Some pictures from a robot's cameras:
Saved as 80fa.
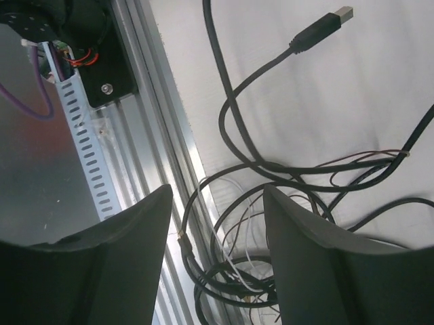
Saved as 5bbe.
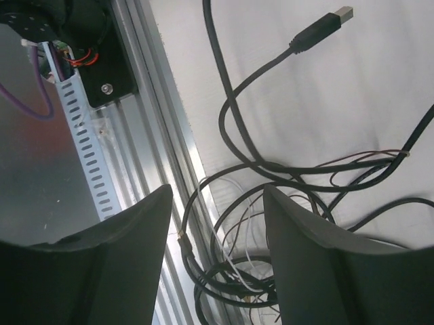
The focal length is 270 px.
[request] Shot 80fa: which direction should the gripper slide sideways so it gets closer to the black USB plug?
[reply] right
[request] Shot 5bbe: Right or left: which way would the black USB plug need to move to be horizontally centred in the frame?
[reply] left
